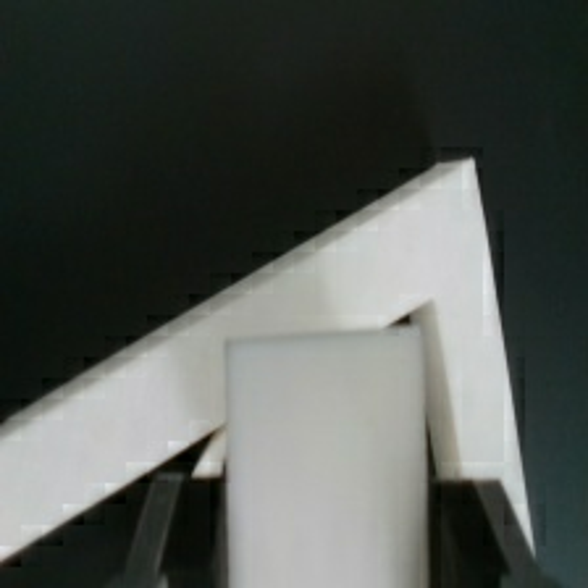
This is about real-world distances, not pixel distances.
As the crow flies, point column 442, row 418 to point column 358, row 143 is 0.07 meters.
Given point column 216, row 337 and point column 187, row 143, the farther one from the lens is point column 187, row 143.
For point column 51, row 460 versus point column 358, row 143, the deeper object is point column 358, row 143.
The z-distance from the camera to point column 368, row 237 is 0.13 meters.
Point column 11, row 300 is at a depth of 0.15 meters.
